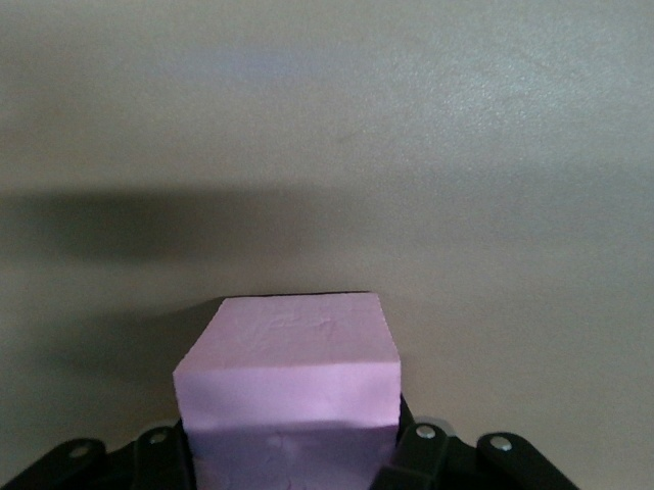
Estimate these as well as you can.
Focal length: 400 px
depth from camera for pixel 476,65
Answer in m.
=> Roughly 0.152 m from the viewpoint.
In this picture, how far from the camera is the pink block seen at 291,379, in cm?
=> Depth: 10.8 cm.
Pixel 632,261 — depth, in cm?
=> Close to 16.9 cm.
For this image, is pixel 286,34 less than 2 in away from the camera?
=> no
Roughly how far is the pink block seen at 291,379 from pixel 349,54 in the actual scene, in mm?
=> It's about 119 mm.
